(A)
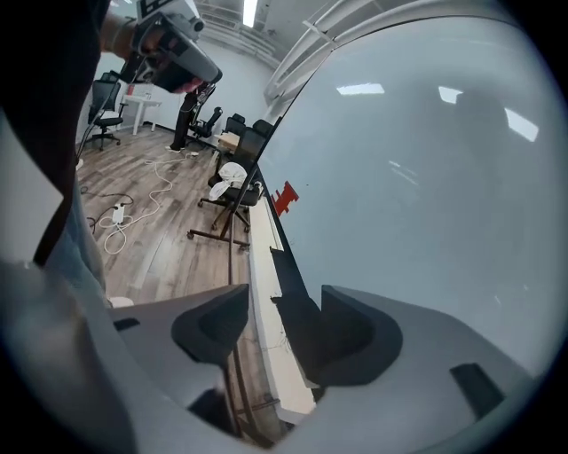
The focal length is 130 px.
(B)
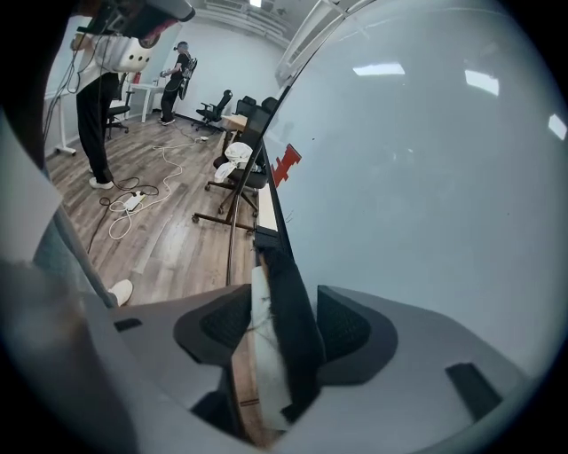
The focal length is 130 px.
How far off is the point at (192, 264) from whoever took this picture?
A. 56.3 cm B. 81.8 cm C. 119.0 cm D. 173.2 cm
B.
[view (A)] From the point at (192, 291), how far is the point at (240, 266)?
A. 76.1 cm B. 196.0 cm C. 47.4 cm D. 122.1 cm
C.
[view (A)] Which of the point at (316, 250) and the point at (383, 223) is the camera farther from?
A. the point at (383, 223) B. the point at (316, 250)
B.
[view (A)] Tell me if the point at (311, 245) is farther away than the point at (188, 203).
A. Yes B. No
B.
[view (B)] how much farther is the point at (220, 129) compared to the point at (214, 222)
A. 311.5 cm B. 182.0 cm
B.
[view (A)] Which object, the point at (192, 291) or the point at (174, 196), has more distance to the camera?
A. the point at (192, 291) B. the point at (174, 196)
B.
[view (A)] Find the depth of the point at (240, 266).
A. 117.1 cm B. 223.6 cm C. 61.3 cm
A.
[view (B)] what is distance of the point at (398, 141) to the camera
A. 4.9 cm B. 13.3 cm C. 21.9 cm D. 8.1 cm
D.
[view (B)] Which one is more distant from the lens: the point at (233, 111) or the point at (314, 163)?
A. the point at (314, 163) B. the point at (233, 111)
B.
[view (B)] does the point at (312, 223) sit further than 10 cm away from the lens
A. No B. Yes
B.
